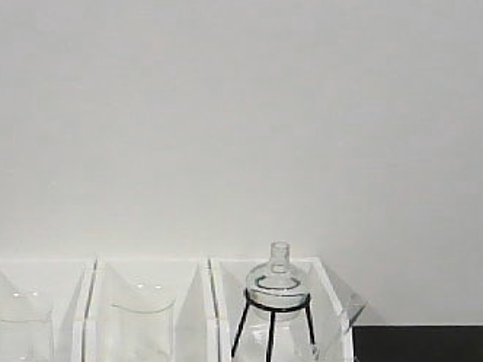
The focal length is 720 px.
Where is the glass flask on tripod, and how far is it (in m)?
(277, 291), 0.888 m
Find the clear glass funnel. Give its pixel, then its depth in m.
(335, 310), 0.882 m
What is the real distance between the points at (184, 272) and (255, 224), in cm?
11.9
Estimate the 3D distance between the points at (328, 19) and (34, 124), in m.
0.39
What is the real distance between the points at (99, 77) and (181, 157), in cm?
14.6
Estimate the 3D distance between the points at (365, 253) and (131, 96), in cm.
38.9
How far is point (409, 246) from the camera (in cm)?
100.6
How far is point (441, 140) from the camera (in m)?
0.95
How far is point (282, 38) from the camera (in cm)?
89.1
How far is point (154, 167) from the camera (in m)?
0.95
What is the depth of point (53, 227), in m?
0.98
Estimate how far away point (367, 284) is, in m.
1.02
